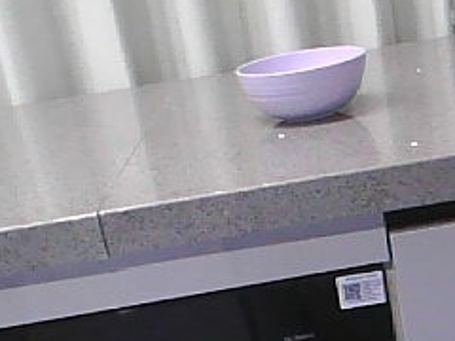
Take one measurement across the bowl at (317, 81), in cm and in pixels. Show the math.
Real span ≈ 11.7 cm
Endpoints: (247, 96), (362, 73)
Apparent span = √((362 - 247)² + (96 - 73)²) = 117 px
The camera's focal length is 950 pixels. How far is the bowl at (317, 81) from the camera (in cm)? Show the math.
Distance = focal length · real span / apparent span = 950 · 11.7 / 117 = 95.0 cm
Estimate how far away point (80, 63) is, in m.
1.392
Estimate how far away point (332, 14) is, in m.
1.397
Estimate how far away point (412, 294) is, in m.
0.818
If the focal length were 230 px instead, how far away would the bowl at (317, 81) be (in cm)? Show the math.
Distance = focal length · real span / apparent span = 230 · 11.7 / 117 = 23.0 cm
